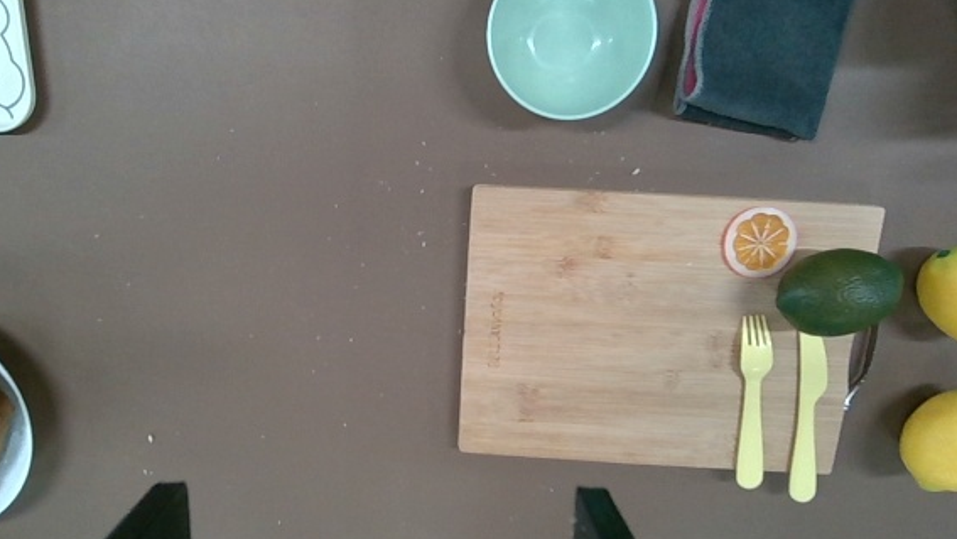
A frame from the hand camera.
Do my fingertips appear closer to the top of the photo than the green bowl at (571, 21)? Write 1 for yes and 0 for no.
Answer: 0
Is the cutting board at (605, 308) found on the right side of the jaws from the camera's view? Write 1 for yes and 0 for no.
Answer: 1
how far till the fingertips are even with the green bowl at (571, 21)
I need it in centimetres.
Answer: 35.4 cm
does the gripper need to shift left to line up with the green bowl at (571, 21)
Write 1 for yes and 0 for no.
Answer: 0
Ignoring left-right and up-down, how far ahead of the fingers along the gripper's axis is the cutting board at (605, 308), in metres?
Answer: 0.378 m
